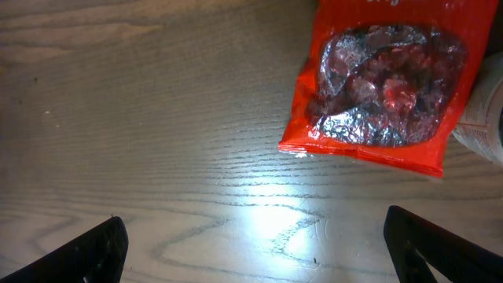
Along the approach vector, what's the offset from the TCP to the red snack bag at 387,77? 80 mm
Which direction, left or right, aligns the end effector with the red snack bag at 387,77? right
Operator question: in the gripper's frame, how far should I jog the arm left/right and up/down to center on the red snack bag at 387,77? right by 81 mm, up by 43 mm
